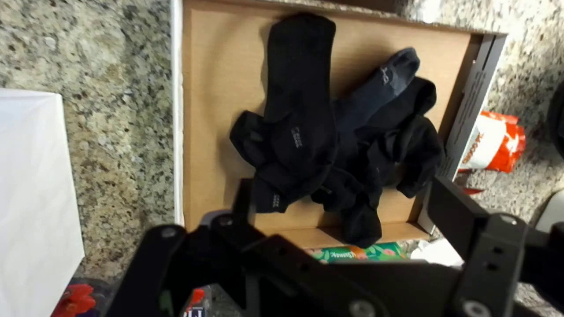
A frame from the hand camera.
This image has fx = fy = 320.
lens-to-sock at pixel x=390, y=78 distance (cm) ... 40.0
the sock at pixel x=390, y=78 measured length (cm) ... 13.0
